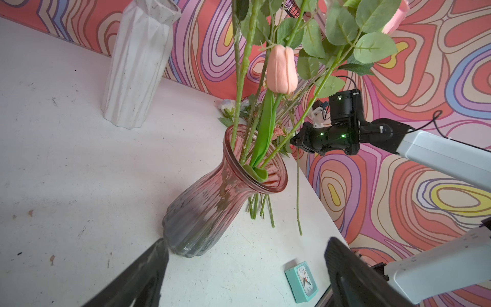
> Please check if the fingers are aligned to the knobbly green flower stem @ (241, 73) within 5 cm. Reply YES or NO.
NO
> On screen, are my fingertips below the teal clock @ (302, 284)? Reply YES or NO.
NO.
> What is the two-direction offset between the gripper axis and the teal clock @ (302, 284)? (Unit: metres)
To center the teal clock @ (302, 284) on the tool axis, the gripper moves 0.125 m to the right and 0.330 m down.
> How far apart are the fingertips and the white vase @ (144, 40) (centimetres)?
Approximately 31.9 cm.
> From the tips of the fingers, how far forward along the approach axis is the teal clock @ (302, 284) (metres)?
It's 0.154 m.
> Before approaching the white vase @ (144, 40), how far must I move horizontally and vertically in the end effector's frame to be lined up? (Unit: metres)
You'd move 0.158 m to the left and 0.112 m up.
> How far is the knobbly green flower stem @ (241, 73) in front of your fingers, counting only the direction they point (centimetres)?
11.3 cm forward.
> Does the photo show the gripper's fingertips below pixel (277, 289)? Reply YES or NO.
NO.
